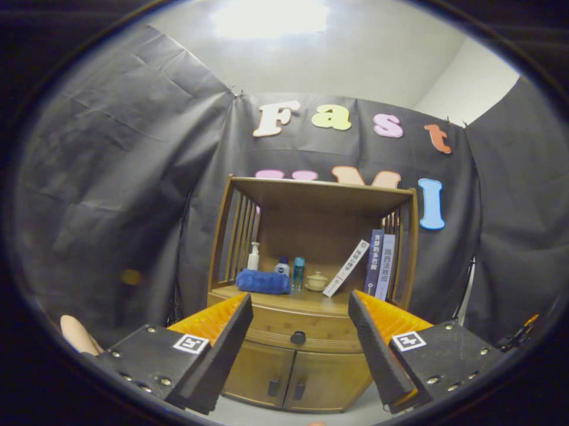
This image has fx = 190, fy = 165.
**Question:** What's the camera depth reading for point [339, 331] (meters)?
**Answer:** 0.389 meters

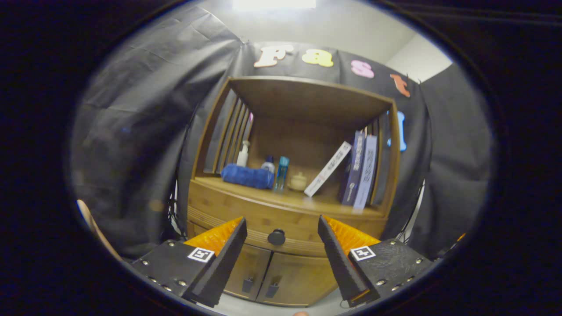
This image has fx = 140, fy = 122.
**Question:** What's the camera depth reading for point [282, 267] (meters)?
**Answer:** 0.283 meters

